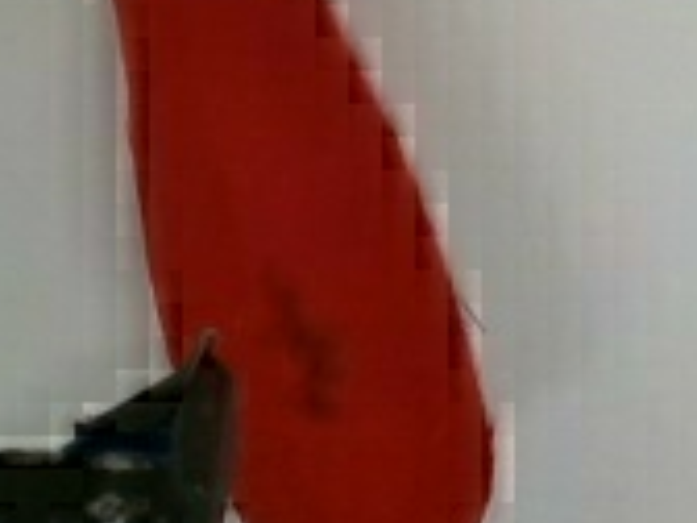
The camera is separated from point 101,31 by 28.5 centimeters.
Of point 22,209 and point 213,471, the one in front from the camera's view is point 213,471.
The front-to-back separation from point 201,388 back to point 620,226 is 15.7 centimeters.
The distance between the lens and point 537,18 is 30.5 centimeters.
